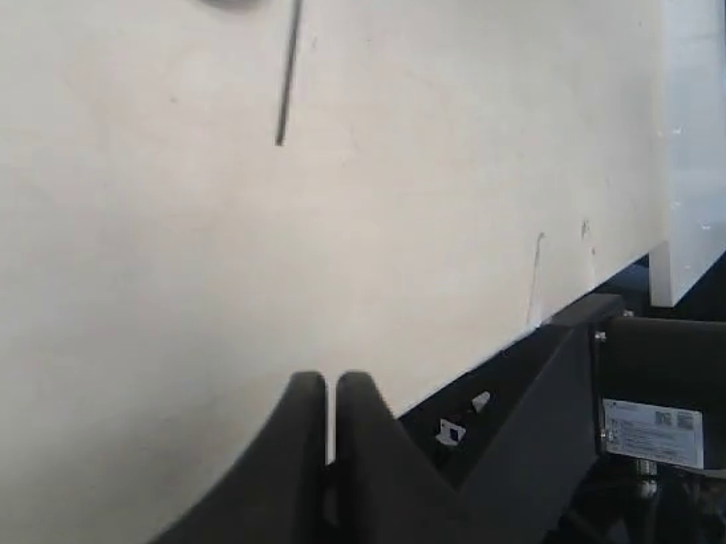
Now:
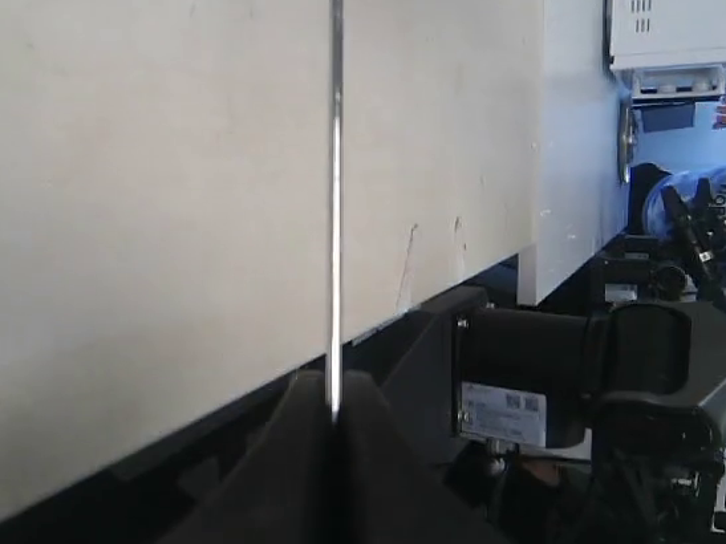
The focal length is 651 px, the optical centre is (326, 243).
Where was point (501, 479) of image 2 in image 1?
[653, 502]
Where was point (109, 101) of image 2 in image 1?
[244, 144]
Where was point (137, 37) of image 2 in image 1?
[266, 78]
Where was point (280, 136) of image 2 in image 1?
[403, 157]
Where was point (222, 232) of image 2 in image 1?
[353, 262]
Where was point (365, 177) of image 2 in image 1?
[488, 189]
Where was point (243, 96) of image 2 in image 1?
[366, 122]
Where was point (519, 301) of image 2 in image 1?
[654, 303]
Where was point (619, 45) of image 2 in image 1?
out of view
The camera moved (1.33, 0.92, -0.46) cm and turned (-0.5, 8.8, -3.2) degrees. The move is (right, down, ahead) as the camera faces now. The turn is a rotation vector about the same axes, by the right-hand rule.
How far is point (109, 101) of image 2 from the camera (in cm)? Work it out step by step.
Match in image 1: (244, 144)
Lens distortion: small
With the camera's turn undone = (244, 144) rotated by (0.5, -8.8, 3.2) degrees = (146, 128)
Shift in x = 146 − 109 = 37 px
Pixels from centre = 146 − 326 = -180 px
Depth = (focal length × move right − pixels from centre × move ahead) / shift = (651 × 1.33 − (-180) × (-0.46)) / 37 = (865.83 − 82.8) / 37 = 783.03 / 37 = 21.2 cm
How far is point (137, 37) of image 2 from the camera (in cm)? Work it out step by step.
Match in image 1: (266, 78)
Lens distortion: small
With the camera's turn undone = (266, 78) rotated by (0.5, -8.8, 3.2) degrees = (173, 62)
Shift in x = 173 − 137 = 36 px
Pixels from centre = 173 − 326 = -153 px
Depth = (focal length × move right − pixels from centre × move ahead) / shift = (651 × 1.33 − (-153) × (-0.46)) / 36 = (865.83 − 70.38) / 36 = 795.45 / 36 = 22.1 cm
